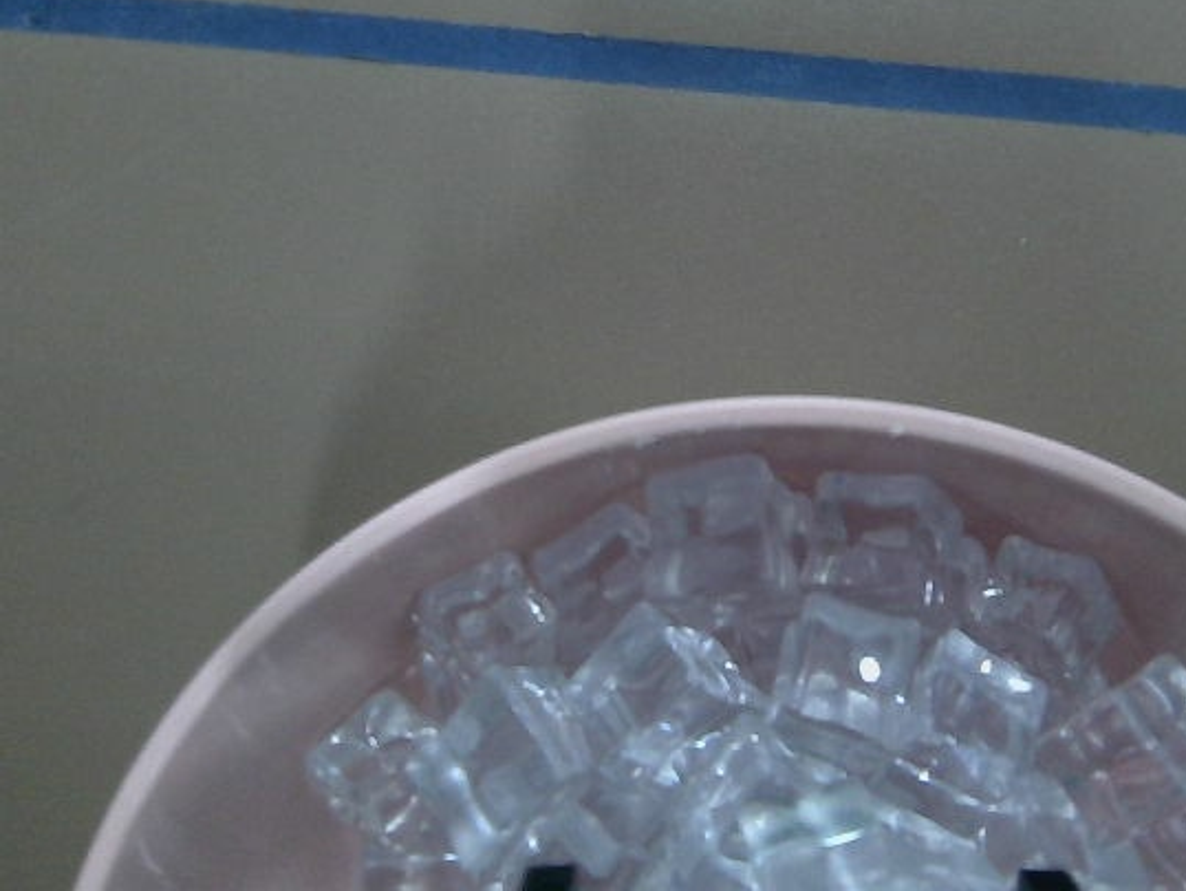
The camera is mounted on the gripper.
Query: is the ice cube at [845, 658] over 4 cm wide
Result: No.
